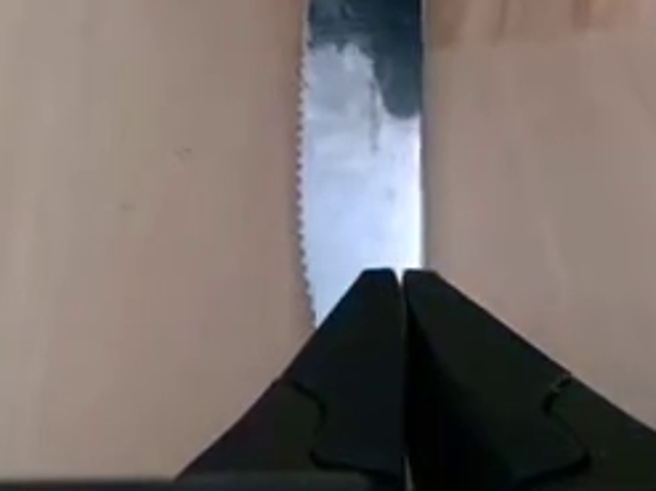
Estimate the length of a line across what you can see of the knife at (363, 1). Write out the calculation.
Actual size: about 1.9 cm
Endpoints: (309, 1), (421, 3)
Size in the image = sqrt((421 - 309)^2 + (3 - 1)^2) = 112 px
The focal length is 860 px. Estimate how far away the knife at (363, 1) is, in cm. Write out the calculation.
Distance from the camera = focal length * actual size / size in the image = 860 * 1.9 / 112 = 14.6 cm
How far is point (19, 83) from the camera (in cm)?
14.9
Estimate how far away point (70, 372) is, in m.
0.12
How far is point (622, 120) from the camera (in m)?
0.13
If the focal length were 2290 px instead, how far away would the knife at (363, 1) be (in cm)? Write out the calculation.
Distance from the camera = focal length * actual size / size in the image = 2290 * 1.9 / 112 = 38.8 cm
